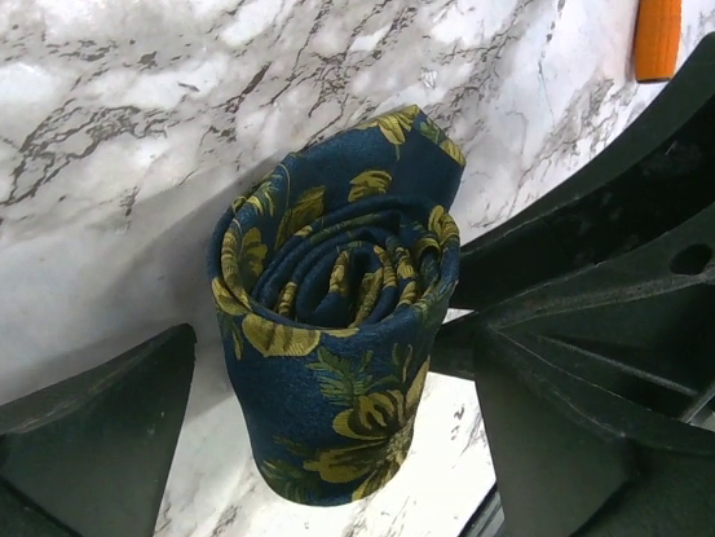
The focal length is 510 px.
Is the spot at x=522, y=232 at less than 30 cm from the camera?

yes

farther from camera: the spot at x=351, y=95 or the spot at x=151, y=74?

spot at x=351, y=95

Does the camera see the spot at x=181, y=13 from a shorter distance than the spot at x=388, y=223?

yes

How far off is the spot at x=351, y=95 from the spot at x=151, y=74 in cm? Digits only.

7.2

